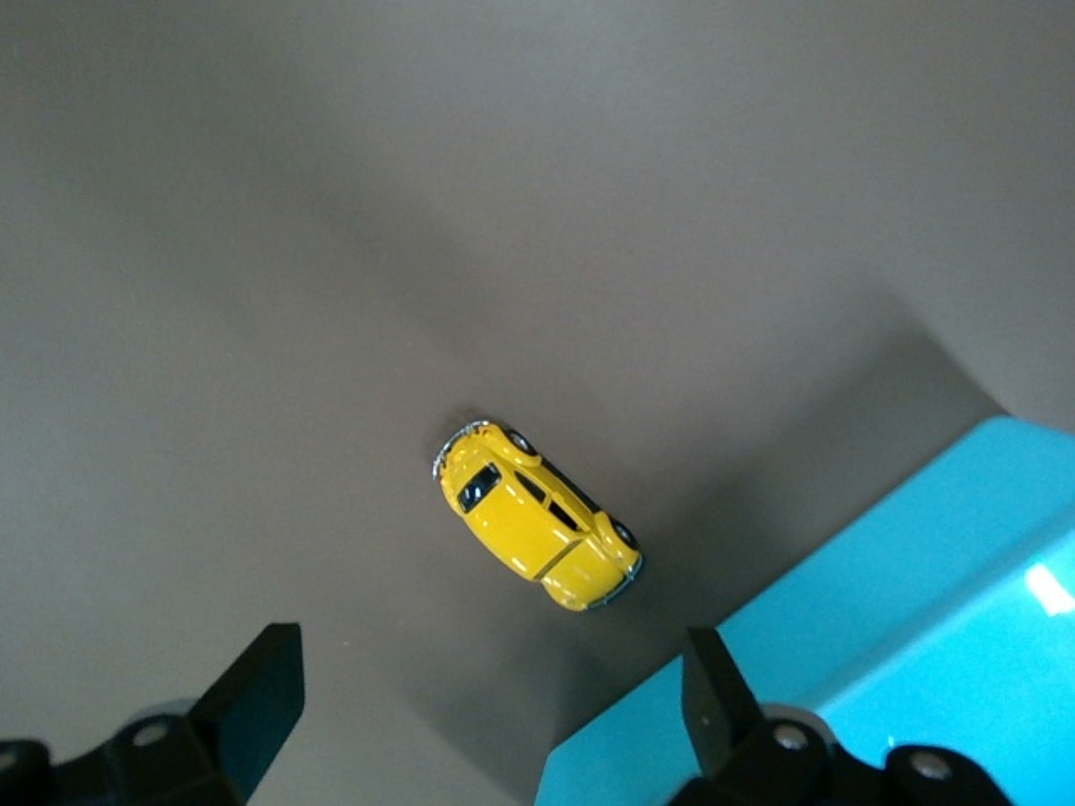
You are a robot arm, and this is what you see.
[INFO] closer to camera (the bin seen at (874, 607) vs the car seen at (538, 538)): the bin
[INFO] the car seen at (538, 538) breadth: 5 centimetres
[INFO] direct distance the car seen at (538, 538)–the bin seen at (874, 607): 14 centimetres
[INFO] object length the car seen at (538, 538): 12 centimetres
